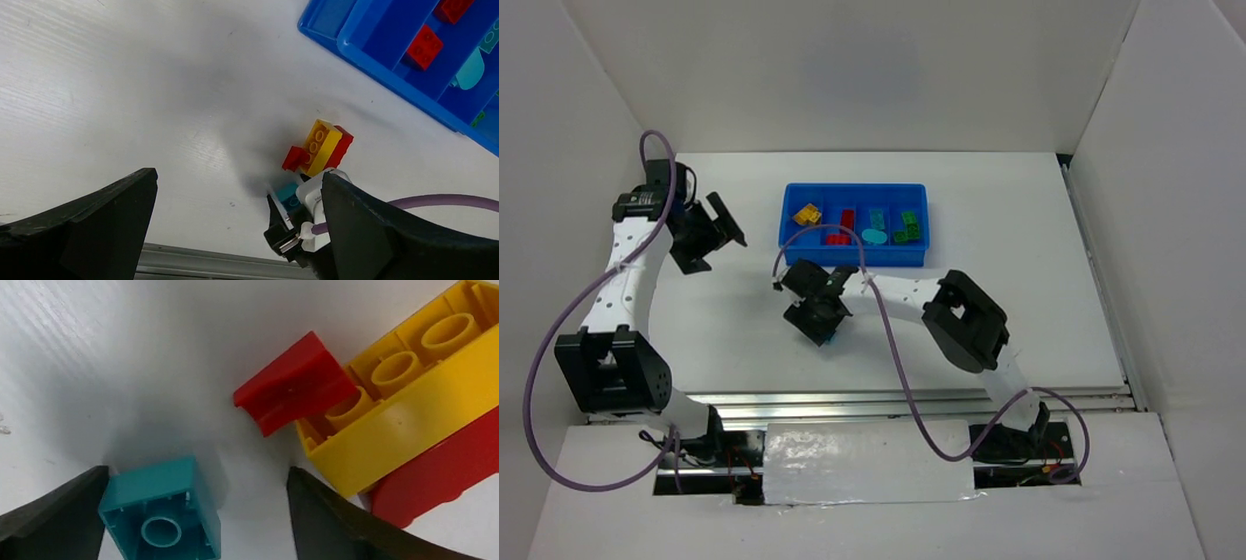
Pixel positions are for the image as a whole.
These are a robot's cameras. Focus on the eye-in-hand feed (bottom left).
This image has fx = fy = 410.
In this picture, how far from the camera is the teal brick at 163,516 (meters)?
0.129 meters
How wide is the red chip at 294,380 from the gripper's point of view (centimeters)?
2.0 centimeters
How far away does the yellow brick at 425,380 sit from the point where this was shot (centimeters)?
9.7 centimeters
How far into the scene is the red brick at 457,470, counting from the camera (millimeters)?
110 millimeters
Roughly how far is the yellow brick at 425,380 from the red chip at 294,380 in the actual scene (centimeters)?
3.4 centimeters
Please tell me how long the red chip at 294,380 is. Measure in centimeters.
3.1 centimeters
